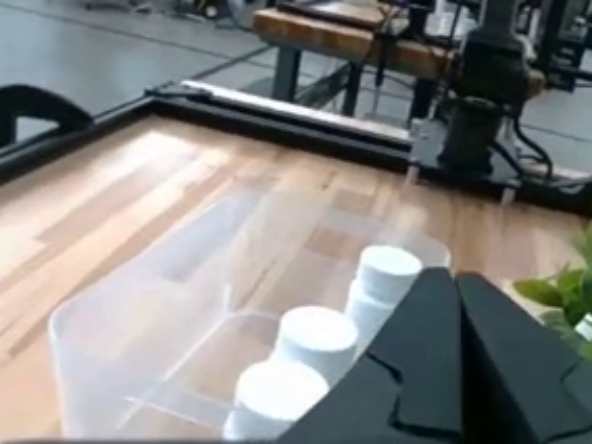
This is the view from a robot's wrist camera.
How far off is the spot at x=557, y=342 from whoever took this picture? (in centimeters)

I'd estimate 7.7 cm.

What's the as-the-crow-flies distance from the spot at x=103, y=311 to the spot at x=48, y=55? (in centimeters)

Around 405.9 cm.

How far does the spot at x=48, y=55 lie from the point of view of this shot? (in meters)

I'd estimate 4.040 m.

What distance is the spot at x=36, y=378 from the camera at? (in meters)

Estimated at 0.375 m.

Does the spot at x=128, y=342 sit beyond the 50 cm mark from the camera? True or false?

False

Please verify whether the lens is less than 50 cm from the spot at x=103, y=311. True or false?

True

